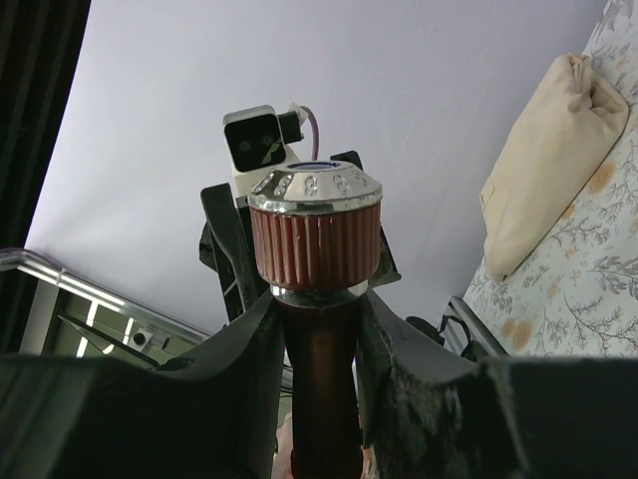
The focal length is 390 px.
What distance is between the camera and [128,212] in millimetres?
832

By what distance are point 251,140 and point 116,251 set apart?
2.258ft

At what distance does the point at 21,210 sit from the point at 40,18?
949 mm

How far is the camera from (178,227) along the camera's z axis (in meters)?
0.825

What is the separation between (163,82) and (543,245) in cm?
74.4

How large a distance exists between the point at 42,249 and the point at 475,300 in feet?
3.013

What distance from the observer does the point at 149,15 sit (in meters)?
0.763

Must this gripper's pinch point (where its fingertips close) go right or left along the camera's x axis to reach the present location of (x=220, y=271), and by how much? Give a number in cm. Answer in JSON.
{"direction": "left", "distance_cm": 7.0}

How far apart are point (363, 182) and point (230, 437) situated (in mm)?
68

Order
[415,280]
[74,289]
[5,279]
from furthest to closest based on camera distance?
1. [5,279]
2. [74,289]
3. [415,280]

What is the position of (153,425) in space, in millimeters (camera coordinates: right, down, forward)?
(-17, 18, 39)

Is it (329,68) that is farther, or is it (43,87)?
(43,87)

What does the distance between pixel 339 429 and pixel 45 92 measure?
241.5cm

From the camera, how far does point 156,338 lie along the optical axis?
85.1 centimetres

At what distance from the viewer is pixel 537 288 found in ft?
1.557

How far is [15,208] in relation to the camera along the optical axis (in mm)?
2045

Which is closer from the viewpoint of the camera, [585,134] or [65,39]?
[585,134]

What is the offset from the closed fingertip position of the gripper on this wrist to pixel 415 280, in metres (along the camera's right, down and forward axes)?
(0.187, 0.056, 0.639)

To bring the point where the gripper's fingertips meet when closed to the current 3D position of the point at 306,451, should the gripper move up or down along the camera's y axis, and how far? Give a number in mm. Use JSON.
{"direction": "down", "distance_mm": 41}

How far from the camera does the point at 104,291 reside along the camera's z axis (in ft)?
2.808

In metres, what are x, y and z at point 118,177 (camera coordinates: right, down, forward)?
(-0.434, -0.142, 0.823)

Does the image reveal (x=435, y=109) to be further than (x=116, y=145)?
No

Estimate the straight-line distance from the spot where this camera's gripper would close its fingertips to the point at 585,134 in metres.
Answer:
0.432

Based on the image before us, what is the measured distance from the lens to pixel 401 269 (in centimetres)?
78.8

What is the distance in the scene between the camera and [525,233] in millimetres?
513

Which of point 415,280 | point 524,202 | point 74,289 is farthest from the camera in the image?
point 74,289

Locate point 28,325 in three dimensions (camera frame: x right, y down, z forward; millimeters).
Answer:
(-1872, 520, 2454)
